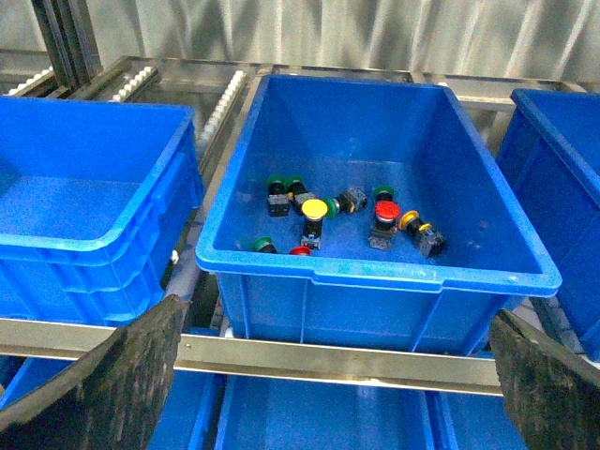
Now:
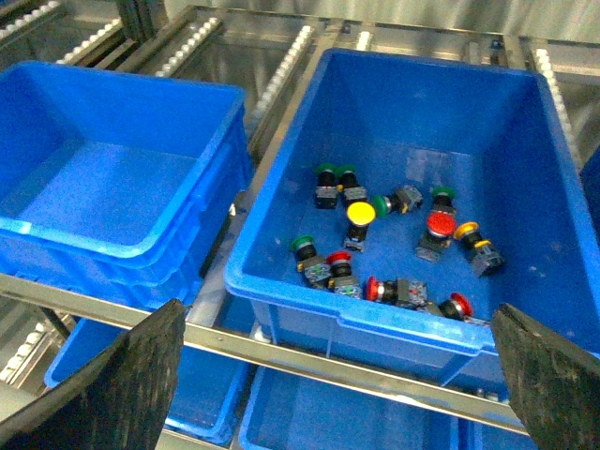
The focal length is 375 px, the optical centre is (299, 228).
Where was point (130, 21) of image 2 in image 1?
[63, 68]
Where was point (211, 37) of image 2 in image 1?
[147, 85]
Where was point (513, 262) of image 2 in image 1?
[452, 240]
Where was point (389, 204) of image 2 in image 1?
[338, 205]
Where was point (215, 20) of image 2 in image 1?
[149, 68]
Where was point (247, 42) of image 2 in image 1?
[183, 88]
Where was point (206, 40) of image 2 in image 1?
[142, 87]
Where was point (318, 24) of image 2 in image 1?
[249, 69]
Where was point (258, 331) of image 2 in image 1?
[228, 332]
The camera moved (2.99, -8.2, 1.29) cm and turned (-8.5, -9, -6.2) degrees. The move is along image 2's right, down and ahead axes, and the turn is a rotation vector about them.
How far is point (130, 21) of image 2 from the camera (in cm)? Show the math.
Match in image 1: (63, 68)
Lens distortion: small
Without the rotation = (63, 68) rotated by (8.5, 9, 6.2) degrees = (144, -8)
Shift in y = -8 - 21 = -29 px
Pixels from centre = -8 - 228 = -236 px
Depth = (focal length · move down - pixels from centre · move ahead) / shift = (375 · (-8.2) - (-236) · 1.29) / (-29) = (-3075 - (-304.44)) / (-29) = -2770.56 / (-29) = 95.5 cm
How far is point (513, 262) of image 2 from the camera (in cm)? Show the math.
Match in image 1: (452, 240)
Lens distortion: small
Without the rotation = (452, 240) rotated by (8.5, 9, 6.2) degrees = (527, 204)
Shift in y = 204 - 262 = -58 px
Pixels from centre = 204 - 228 = -24 px
Depth = (focal length · move down - pixels from centre · move ahead) / shift = (375 · (-8.2) - (-24) · 1.29) / (-58) = (-3075 - (-30.96)) / (-58) = -3044.04 / (-58) = 52.5 cm
